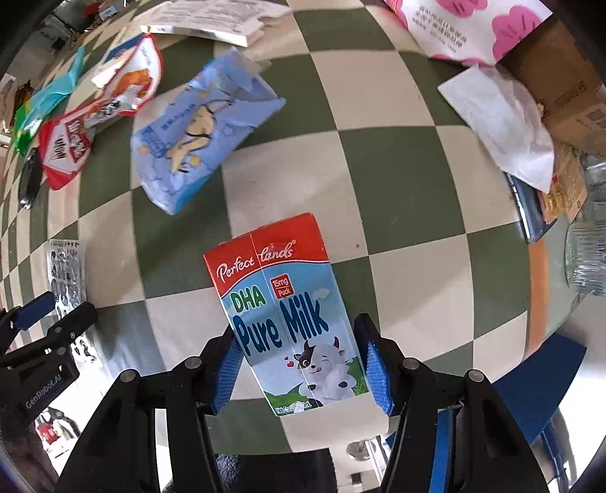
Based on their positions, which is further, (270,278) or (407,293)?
(407,293)

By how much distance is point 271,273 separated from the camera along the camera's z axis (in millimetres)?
97

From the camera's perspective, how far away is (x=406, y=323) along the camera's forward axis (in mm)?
134

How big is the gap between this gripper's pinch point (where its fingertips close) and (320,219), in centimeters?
6.0

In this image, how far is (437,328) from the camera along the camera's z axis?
5.26 inches

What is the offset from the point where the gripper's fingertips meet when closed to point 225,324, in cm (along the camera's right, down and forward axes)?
(-4.6, 0.3, 0.5)

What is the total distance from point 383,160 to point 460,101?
98 mm

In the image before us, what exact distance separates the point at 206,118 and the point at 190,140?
1.5 cm

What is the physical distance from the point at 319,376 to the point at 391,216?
9.7 cm

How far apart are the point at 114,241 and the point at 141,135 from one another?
79 millimetres

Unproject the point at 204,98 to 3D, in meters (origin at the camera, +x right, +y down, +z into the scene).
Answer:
(-0.055, -0.093, 0.104)

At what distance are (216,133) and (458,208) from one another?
158mm

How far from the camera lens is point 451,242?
0.132 m

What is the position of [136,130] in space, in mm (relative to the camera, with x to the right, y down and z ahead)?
(-128, -101, 130)

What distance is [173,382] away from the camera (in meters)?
0.060

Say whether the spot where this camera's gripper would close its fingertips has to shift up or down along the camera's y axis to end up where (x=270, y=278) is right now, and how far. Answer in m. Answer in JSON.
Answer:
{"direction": "up", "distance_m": 0.028}

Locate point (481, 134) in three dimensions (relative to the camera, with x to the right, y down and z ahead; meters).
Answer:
(0.145, -0.100, 0.125)

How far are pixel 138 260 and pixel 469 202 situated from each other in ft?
0.767

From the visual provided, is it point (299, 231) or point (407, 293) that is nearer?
point (299, 231)

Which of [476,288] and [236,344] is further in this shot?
[476,288]

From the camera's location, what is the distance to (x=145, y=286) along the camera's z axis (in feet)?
0.436

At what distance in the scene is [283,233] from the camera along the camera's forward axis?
9.7 centimetres

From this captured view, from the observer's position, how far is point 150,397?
58 millimetres

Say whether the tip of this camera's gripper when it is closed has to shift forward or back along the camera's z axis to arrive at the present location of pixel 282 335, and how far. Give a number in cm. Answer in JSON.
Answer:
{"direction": "back", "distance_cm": 3.3}

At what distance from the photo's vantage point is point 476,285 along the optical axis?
0.133 meters
